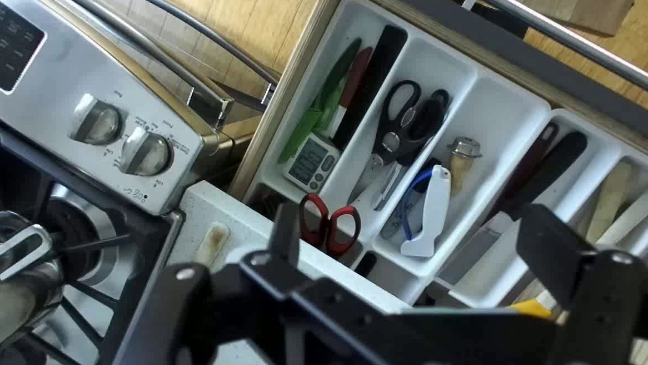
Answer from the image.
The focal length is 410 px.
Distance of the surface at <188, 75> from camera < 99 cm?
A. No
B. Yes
B
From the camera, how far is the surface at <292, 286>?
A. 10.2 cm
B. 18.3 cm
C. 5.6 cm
A
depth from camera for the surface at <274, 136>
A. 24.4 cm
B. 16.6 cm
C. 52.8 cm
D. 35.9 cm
C
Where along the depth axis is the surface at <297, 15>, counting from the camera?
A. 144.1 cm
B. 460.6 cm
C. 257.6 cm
A
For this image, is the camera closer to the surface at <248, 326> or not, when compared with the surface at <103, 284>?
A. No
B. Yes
B
